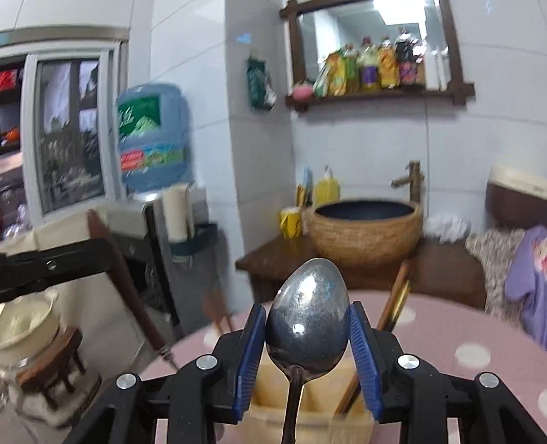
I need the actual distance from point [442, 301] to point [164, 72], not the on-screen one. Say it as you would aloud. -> one thousand three hundred four millimetres
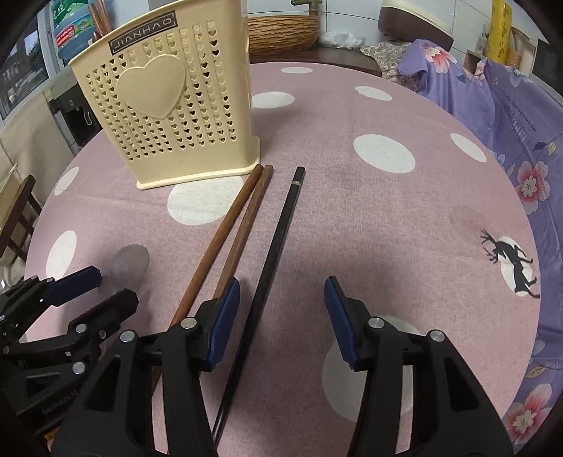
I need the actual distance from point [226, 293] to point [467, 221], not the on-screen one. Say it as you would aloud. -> two hundred twelve millimetres
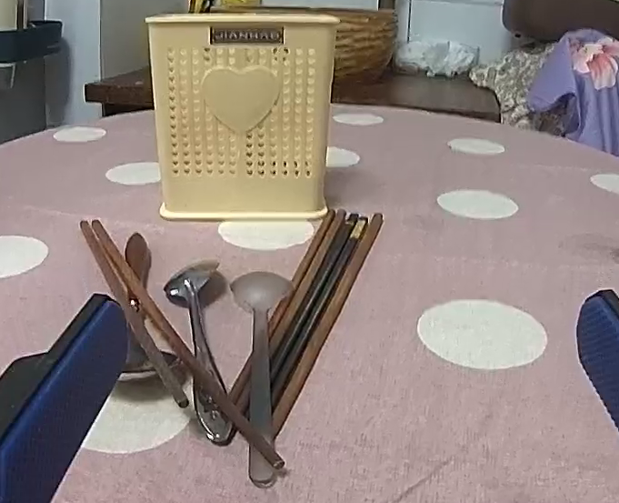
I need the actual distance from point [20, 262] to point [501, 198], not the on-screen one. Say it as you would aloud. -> four hundred millimetres
